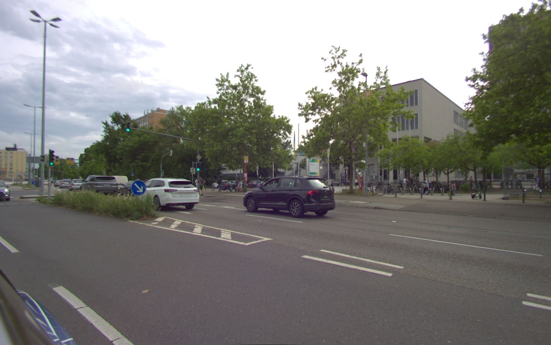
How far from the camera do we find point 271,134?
32.3 m

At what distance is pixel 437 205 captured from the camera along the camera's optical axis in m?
14.8

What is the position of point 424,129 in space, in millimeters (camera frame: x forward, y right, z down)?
(51861, 27662, -7318)

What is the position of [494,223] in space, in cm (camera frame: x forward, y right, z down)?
(955, 745, 170)

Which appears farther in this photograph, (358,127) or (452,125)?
(452,125)

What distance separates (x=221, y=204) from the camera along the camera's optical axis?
17.5 metres

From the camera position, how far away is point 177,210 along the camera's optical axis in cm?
1332

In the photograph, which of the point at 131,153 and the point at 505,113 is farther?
the point at 131,153

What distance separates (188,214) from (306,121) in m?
14.2

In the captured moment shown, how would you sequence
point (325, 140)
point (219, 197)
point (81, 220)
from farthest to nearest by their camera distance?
point (219, 197) > point (325, 140) > point (81, 220)

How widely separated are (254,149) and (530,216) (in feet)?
65.6

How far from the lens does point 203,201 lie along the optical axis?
511 inches

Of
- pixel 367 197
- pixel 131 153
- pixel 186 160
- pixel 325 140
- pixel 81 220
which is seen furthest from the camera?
pixel 131 153

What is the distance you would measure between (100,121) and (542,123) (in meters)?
82.2

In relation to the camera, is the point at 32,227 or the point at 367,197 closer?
the point at 32,227

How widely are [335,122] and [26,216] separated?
17405 millimetres

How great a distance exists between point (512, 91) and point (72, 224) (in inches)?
765

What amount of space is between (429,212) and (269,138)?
64.1ft

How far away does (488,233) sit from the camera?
26.3 feet

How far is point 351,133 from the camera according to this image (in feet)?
70.5

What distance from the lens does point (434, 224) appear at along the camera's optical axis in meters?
9.68

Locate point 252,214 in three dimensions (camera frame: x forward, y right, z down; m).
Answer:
(12.14, -0.80, 1.75)

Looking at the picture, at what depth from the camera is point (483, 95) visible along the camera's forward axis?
16.3 m
